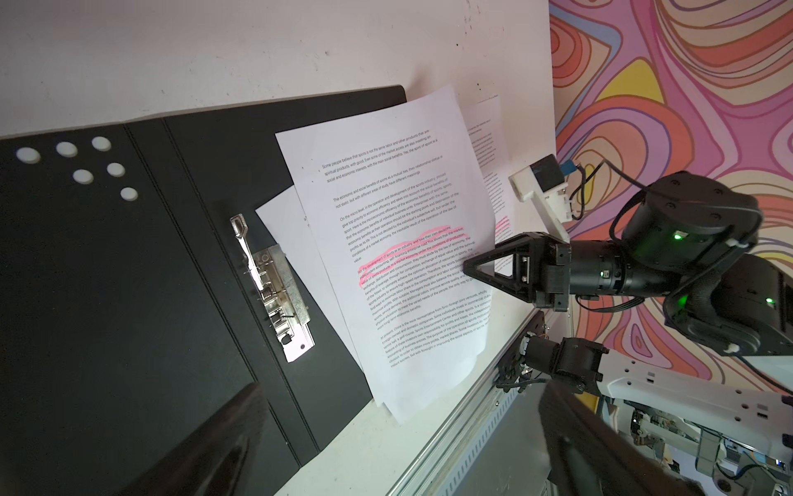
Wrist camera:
> Want the silver metal clip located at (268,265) farther from the image centre? Push it from which side, left or right?
Right
> Which way, right or left, is the wrong direction to pan the camera to centre the black strip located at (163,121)?
Right
